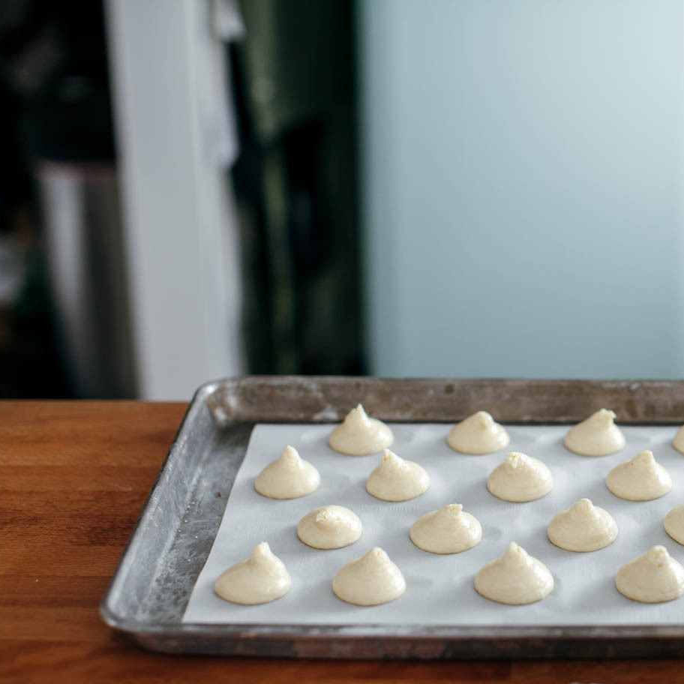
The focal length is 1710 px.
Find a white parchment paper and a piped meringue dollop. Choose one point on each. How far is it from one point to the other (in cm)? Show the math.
White parchment paper: pixel (531, 520), depth ≈ 104.9 cm
Piped meringue dollop: pixel (514, 578), depth ≈ 96.5 cm
Gap in the image plane ≈ 2.8 cm
Depth gap = 104.9 - 96.5 = 8.4 cm
Straight-line distance = √(gap in the image plane² + depth gap²) = √(2.8² + 8.4²) = 8.9 cm
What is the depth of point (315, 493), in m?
1.072
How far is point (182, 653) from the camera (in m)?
0.905
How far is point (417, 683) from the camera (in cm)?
89.2
